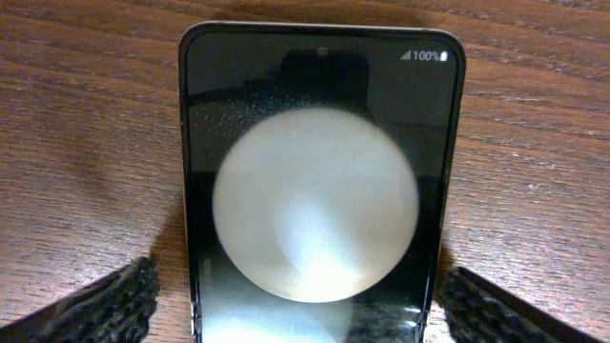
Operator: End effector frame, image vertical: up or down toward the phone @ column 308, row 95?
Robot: Aiming the end effector at the phone @ column 308, row 95 requires, in the camera image, a move up.
